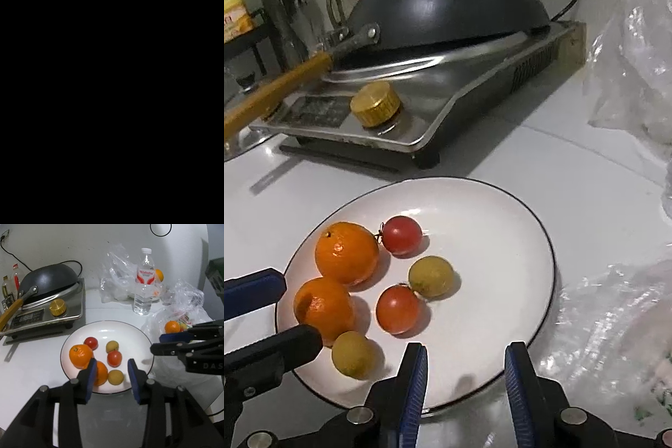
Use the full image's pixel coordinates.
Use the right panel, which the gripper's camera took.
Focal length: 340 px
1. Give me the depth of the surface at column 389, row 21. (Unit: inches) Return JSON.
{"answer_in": 13.9}
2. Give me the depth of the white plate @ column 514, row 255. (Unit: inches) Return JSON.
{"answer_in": 8.2}
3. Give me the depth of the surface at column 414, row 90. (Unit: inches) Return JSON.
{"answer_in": 11.4}
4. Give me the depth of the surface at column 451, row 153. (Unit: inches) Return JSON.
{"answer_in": 13.5}
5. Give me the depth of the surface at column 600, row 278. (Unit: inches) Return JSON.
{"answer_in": 7.6}
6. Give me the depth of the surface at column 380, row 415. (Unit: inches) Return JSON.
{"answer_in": 3.0}
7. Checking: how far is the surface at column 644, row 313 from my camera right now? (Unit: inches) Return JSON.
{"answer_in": 5.1}
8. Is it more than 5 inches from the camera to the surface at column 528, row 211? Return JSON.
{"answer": true}
